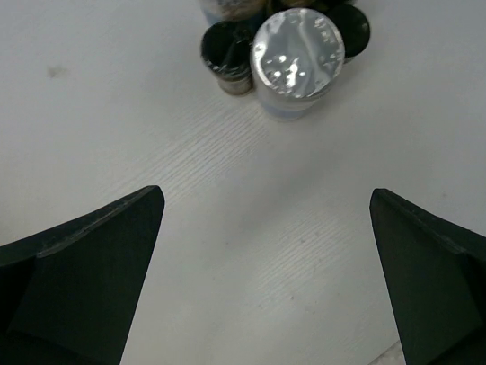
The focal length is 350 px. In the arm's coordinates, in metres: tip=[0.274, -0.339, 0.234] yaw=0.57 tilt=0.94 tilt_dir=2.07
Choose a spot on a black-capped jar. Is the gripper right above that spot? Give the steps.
Black-capped jar: pixel (230, 55)
Going straight down, the gripper lands at: (256, 181)
Gap right in the picture ≈ -0.022 m
Gap up in the picture ≈ 0.095 m
Picture right, in the arm's axes = (cos(yaw), sin(yaw)) = (cos(0.57), sin(0.57)) = (0.842, 0.540)
Picture up, in the arm's axes = (-sin(yaw), cos(yaw)) = (-0.540, 0.842)
Move = gap right * picture right + gap up * picture up = -0.022 * (0.842, 0.540) + 0.095 * (-0.540, 0.842) = (-0.070, 0.068) m
Goal = tip + move = (0.274, -0.339) + (-0.070, 0.068) = (0.204, -0.271) m
Length of the move = sqrt((-0.070)^2 + 0.068^2) = 0.098 m
Lined up (within 0.02 m)? 0.098 >= 0.02, so no
